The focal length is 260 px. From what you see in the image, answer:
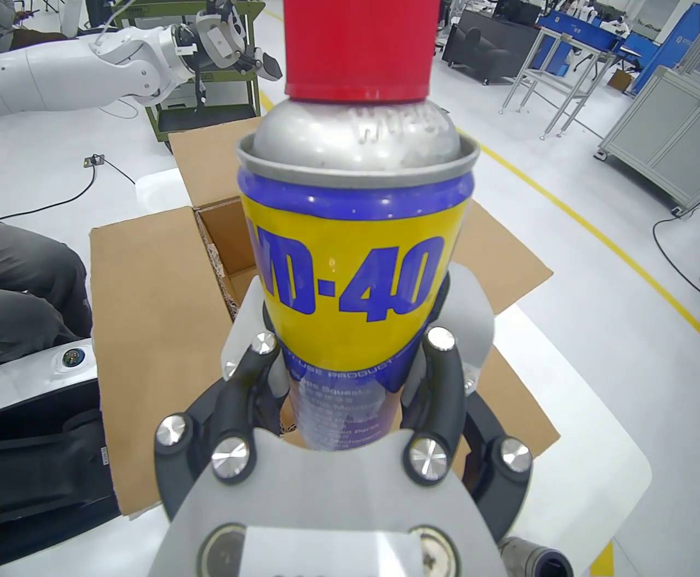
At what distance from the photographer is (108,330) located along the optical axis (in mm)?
231

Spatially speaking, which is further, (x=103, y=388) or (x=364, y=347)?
(x=103, y=388)

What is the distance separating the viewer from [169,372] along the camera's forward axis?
8.69 inches

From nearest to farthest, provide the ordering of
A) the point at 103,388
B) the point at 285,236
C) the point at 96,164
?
the point at 285,236, the point at 103,388, the point at 96,164

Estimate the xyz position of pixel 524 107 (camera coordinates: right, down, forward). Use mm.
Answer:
(2188, -2059, 2903)

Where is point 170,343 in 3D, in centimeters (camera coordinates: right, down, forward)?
(-15.7, 5.9, 23.5)

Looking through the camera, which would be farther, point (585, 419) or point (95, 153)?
point (95, 153)

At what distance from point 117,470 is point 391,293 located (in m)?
0.249

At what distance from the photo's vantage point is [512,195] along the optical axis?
184.2cm

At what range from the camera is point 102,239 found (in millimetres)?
291

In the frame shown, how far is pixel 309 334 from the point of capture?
0.078 m

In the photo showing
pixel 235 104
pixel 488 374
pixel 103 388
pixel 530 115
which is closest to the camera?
pixel 103 388

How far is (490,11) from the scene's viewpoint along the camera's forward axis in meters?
3.256

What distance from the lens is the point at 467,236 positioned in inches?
13.04

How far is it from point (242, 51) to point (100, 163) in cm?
181.0

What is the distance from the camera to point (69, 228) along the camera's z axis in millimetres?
1218

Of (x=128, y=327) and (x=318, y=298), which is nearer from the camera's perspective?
(x=318, y=298)

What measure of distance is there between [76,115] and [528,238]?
348.3 centimetres

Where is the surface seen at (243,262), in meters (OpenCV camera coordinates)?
(-0.174, -0.030, 0.461)

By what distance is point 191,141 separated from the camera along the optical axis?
1.195 ft

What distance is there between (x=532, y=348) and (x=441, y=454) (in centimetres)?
50.1

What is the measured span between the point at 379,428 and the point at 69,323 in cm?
94.0

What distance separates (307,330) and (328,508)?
0.138 feet
